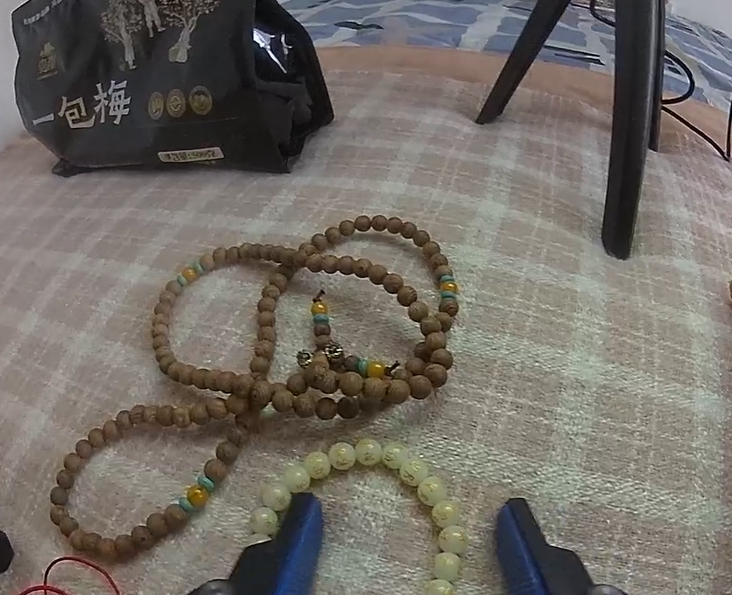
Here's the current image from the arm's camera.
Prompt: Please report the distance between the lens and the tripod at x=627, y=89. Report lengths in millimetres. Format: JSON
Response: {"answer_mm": 163}

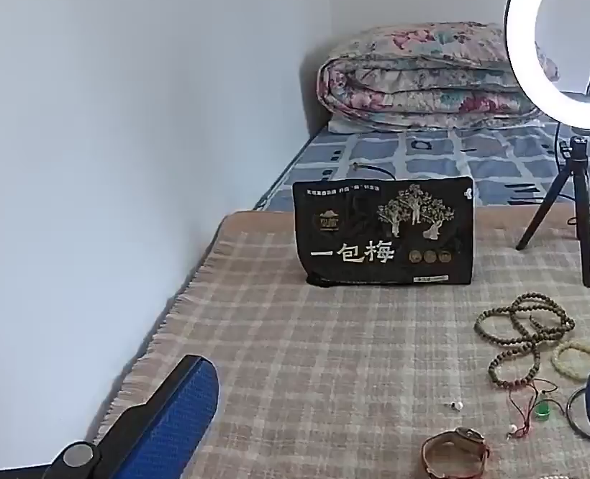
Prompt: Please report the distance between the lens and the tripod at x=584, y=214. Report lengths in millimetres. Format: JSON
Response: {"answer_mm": 503}

